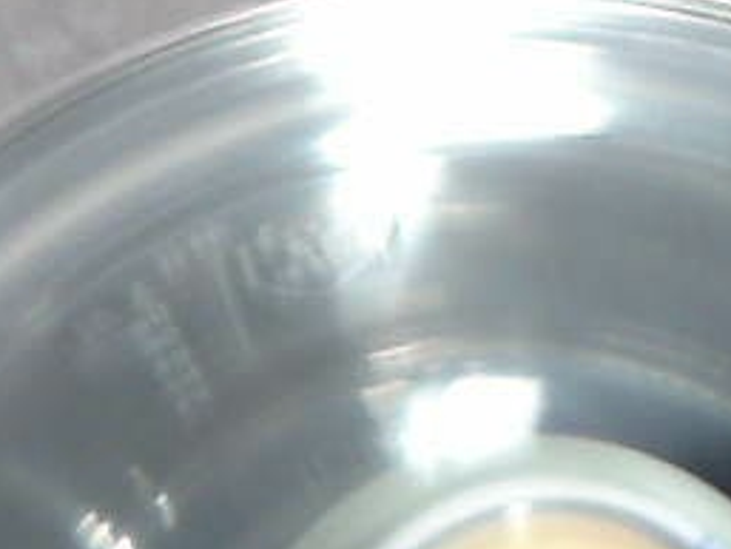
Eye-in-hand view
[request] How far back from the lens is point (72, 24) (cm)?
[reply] The camera sees point (72, 24) at a depth of 38.9 cm.
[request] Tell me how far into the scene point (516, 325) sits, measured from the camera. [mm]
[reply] Point (516, 325) has a depth from the camera of 209 mm.
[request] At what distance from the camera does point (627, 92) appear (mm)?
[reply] The distance between the lens and point (627, 92) is 196 mm.
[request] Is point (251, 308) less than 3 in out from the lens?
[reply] Nope.
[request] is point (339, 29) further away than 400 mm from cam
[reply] Nope.
